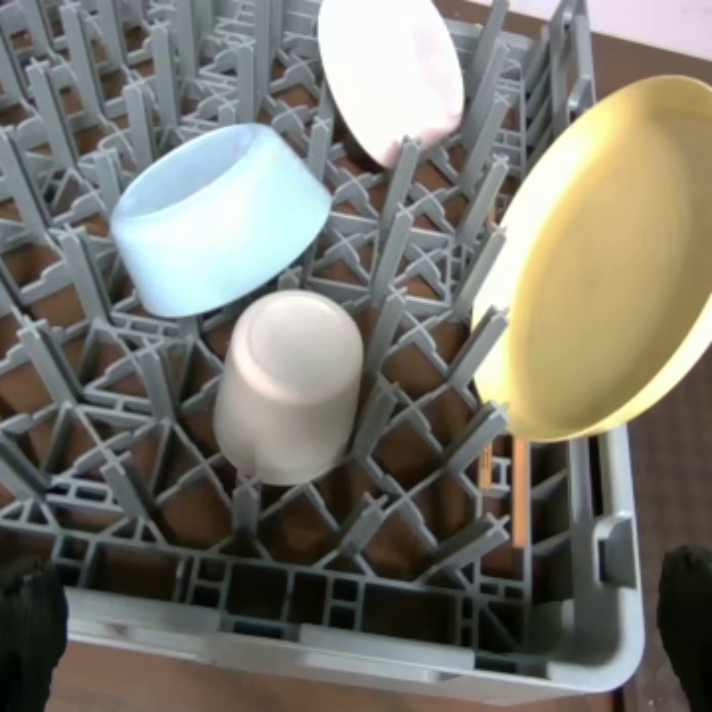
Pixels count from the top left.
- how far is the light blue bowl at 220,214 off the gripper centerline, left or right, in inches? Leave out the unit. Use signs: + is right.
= -2.4
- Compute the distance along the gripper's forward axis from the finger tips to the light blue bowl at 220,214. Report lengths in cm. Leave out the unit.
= 22.1
